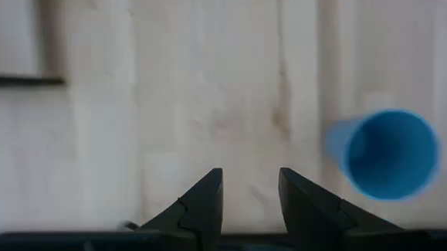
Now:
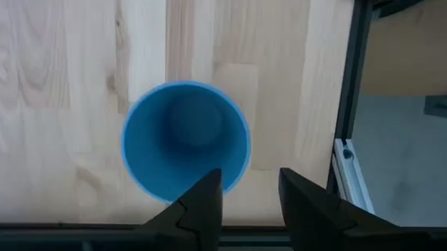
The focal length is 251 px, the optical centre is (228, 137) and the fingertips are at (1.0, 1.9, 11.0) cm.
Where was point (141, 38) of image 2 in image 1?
[299, 82]
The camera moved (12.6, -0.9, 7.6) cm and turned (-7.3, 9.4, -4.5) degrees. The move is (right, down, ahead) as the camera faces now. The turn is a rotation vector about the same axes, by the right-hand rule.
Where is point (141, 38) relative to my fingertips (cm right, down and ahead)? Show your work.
In image 1: (299, 82)
Lens distortion: small
Corrected for the turn = (299, 82) rotated by (7.3, -9.4, 4.5) degrees = (263, 54)
Shift in x = 263 - 141 = 122 px
Pixels from centre = 263 - 228 = 35 px
Depth = (focal length * move right - pixels from centre * move ahead) / shift = (251 * 12.6 - 35 * 7.6) / 122 = (3162.6 - 266) / 122 = 2896.6 / 122 = 23.7 cm
Right of the camera ≈ -8.3 cm
Down from the camera ≈ -9.5 cm
Offset = (right, down, depth) - fingertips = (-8.3, -9.5, 23.7) - (1.0, 1.9, 11.0) = (-9.3, -11.4, 12.7) cm
If I closed now, would that point be between the fingertips? no
